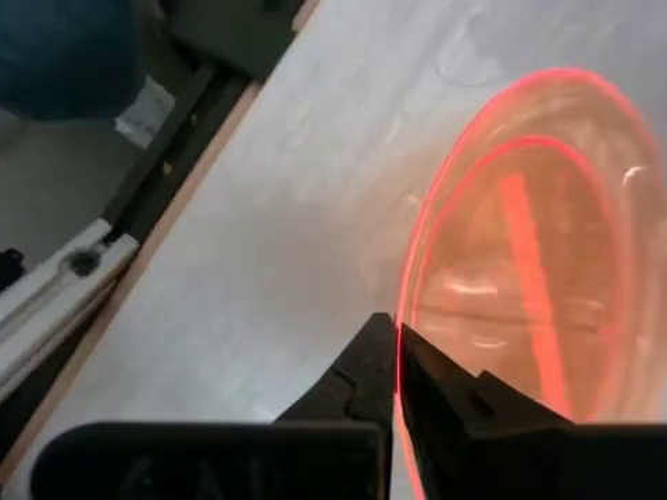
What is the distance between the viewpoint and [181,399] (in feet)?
0.566

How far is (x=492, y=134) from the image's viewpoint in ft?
0.560

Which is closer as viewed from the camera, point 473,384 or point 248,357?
point 473,384

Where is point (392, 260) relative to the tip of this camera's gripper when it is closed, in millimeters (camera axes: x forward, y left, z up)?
(69, -10, 15)

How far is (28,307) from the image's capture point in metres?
0.142

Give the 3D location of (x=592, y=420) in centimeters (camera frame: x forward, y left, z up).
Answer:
(18.1, -10.7, -7.0)

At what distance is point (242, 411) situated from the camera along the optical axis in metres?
0.174

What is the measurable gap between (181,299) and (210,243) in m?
0.024

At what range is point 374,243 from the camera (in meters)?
0.177

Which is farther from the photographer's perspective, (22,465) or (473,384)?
(22,465)

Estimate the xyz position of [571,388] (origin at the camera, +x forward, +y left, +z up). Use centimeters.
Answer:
(18.0, -9.7, -5.7)

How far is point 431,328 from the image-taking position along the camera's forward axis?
165 millimetres

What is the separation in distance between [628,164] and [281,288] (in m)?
0.152

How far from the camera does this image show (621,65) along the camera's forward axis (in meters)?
0.182

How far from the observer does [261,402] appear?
0.573 ft

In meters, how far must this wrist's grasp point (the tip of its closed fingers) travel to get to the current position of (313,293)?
0.070

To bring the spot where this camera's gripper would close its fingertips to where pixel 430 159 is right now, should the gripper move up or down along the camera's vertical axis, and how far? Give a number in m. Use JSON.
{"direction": "up", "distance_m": 0.055}

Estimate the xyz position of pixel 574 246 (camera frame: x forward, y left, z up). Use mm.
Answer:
(180, -98, 1)

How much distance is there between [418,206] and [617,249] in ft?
0.286

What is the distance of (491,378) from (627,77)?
0.571 ft

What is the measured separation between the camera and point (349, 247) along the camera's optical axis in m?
0.176

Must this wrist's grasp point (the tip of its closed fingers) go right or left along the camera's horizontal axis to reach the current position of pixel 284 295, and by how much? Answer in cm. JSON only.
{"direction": "left", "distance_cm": 3.2}

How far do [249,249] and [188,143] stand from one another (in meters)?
0.046

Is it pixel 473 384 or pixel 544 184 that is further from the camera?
pixel 544 184
